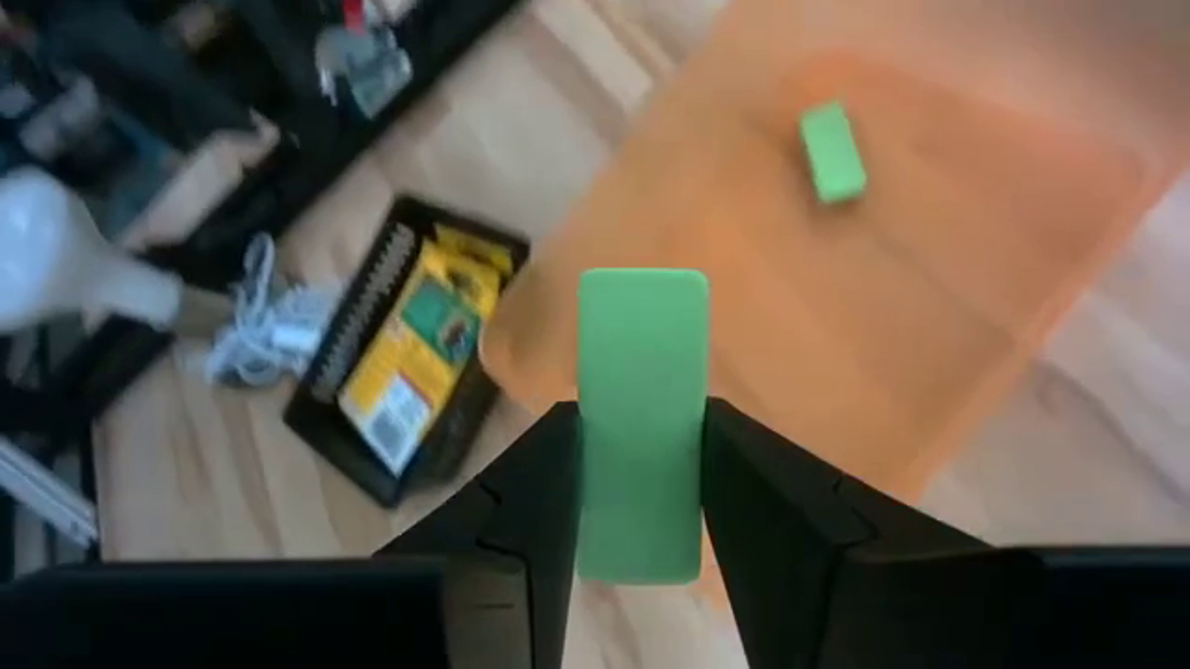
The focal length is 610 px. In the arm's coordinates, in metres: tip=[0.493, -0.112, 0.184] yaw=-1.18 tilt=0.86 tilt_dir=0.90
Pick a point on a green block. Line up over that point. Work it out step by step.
Green block: at (640, 402)
Going straight down, the gripper lands at: (649, 436)
Offset right in the picture ≈ 0.002 m
Offset up in the picture ≈ 0.003 m
Picture right, in the arm's axes = (cos(yaw), sin(yaw)) = (cos(-1.18), sin(-1.18)) = (0.381, -0.925)
Picture up, in the arm's axes = (-sin(yaw), cos(yaw)) = (0.925, 0.381)
Move = offset right · picture right + offset up · picture up = 0.002 · (0.381, -0.925) + 0.003 · (0.925, 0.381) = (0.004, -0.001) m
New position = tip + move = (0.493, -0.112) + (0.004, -0.001) = (0.497, -0.113) m
Length of the move = √(0.004² + (-0.001)²) = 0.004 m
Lined up to begin with (within 0.02 m)? 0.004 < 0.02, so yes
